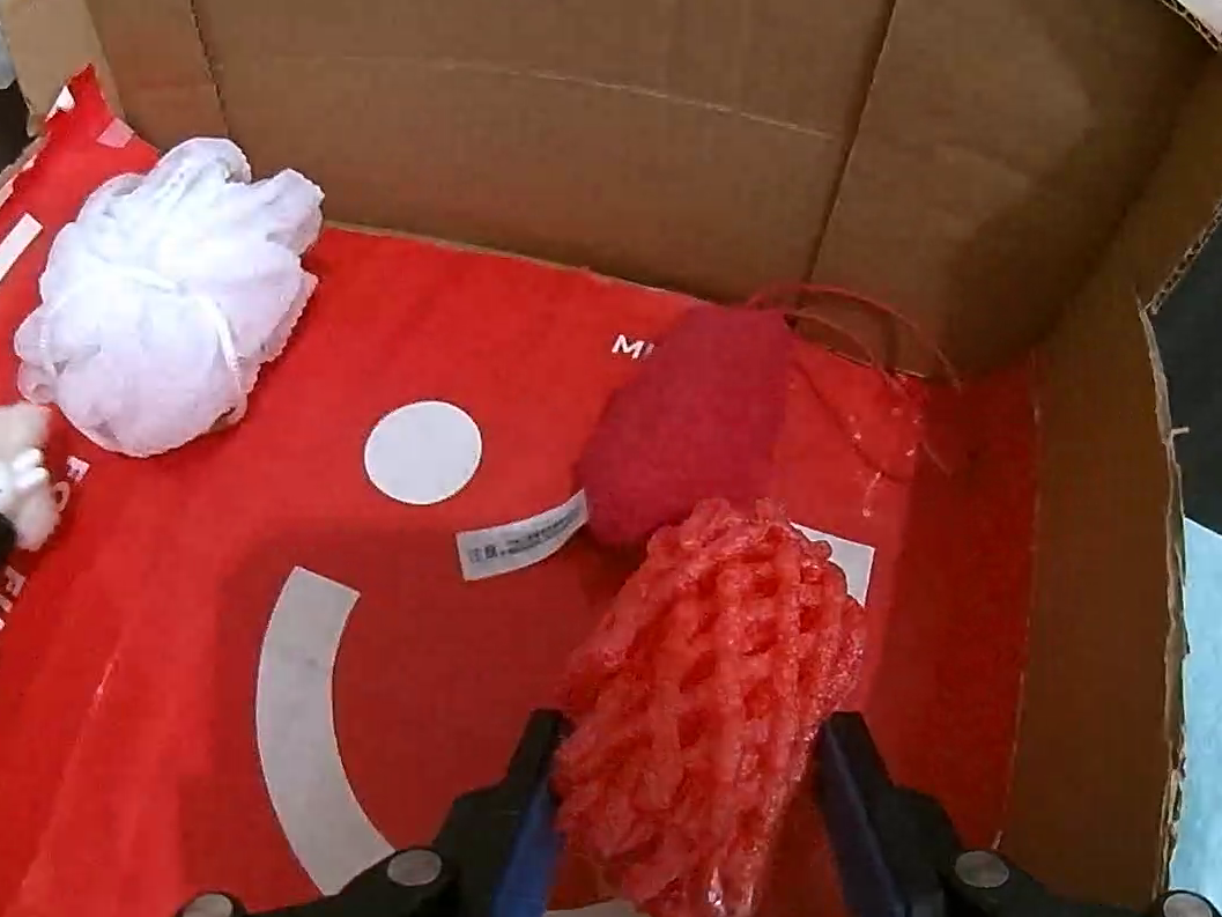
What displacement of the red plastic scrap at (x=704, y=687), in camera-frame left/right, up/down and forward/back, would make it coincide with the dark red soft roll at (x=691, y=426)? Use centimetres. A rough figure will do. 0 cm to the left, 5 cm up, 6 cm forward.
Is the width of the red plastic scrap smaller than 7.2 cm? Yes.
